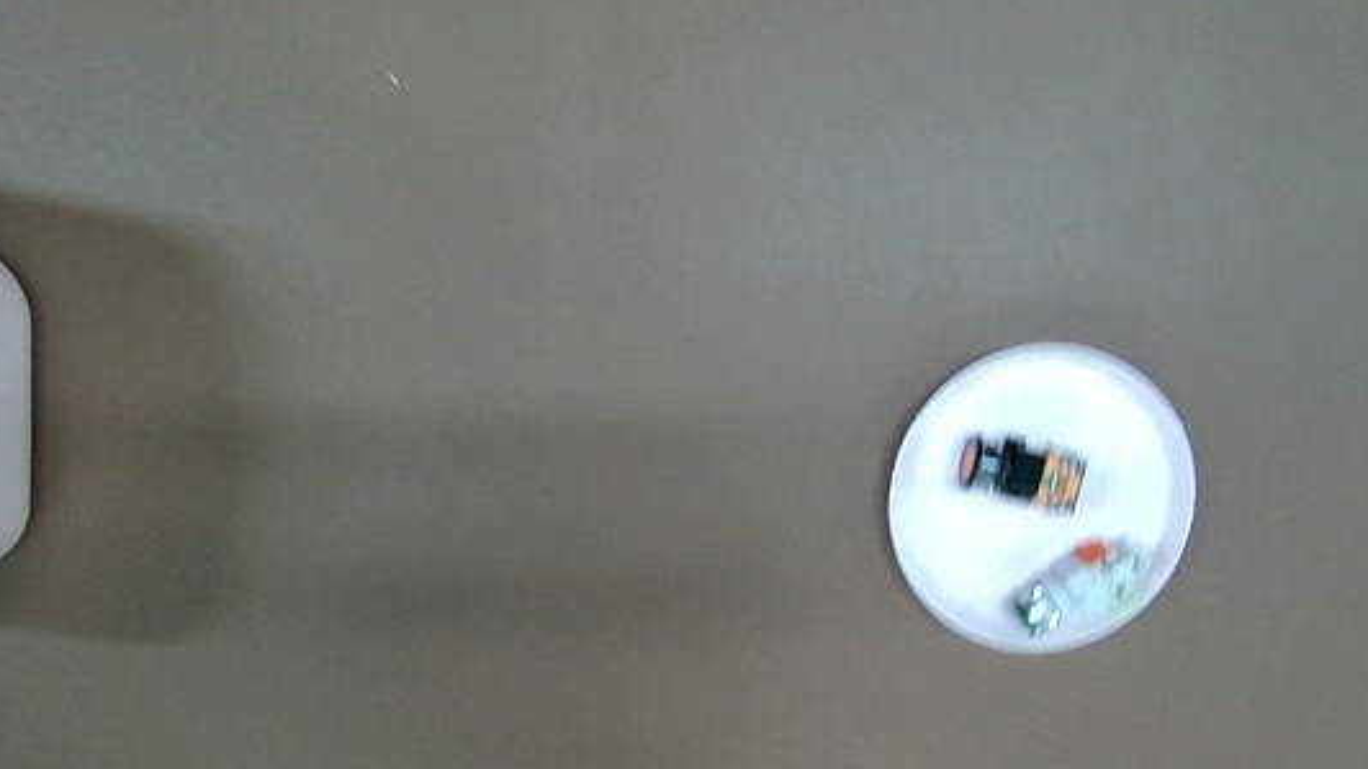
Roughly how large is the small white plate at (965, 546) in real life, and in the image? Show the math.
True size ≈ 18.6 cm
Edges: (1042, 345), (1042, 651)
Size in pixels = 651 - 345 = 306 px
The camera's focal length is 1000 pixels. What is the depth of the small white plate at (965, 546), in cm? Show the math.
Depth = focal length * true size / size in pixels = 1000 * 18.6 / 306 = 60.8 cm
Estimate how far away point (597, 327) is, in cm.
58.7
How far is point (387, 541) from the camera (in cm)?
61.0
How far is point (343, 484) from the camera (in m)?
0.602
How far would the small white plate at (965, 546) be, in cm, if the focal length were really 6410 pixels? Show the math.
Depth = focal length * true size / size in pixels = 6410 * 18.6 / 306 = 389.6 cm
